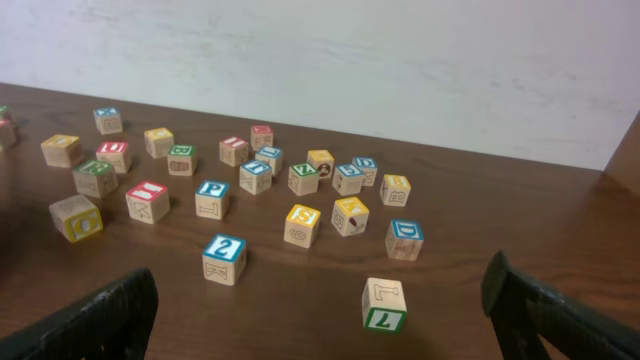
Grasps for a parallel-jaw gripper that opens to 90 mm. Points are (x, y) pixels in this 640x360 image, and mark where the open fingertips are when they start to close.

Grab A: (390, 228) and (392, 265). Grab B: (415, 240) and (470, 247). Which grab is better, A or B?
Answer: A

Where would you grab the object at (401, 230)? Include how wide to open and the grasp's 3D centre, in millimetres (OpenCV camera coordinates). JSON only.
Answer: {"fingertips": [[376, 244], [423, 249]], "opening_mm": 53, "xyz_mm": [91, 75, 355]}

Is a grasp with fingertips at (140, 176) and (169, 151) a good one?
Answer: No

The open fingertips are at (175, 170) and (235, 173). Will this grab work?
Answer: No

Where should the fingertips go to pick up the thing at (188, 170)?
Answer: [[163, 165], [204, 168]]

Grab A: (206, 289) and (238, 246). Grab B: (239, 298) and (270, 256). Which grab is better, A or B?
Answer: A

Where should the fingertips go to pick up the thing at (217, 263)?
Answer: [[199, 259], [252, 275]]

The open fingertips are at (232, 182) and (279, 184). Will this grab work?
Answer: Yes

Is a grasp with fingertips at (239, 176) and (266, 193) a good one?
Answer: Yes

